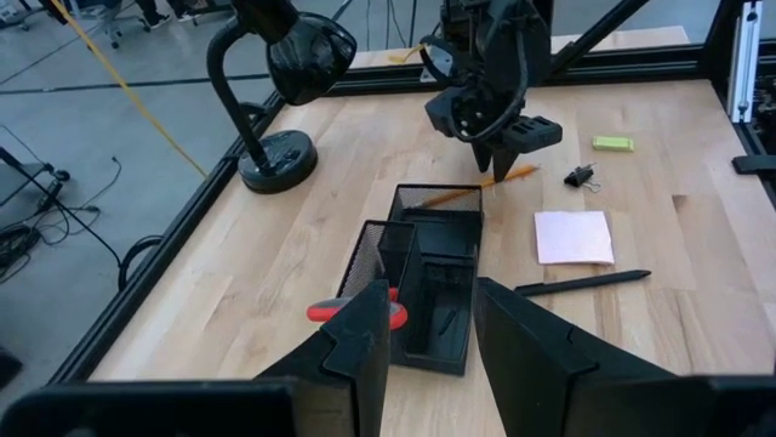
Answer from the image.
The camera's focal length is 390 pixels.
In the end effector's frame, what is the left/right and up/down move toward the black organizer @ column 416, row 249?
Right: 0.5 in / down: 3.9 in

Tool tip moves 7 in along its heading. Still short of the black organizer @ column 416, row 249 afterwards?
Yes

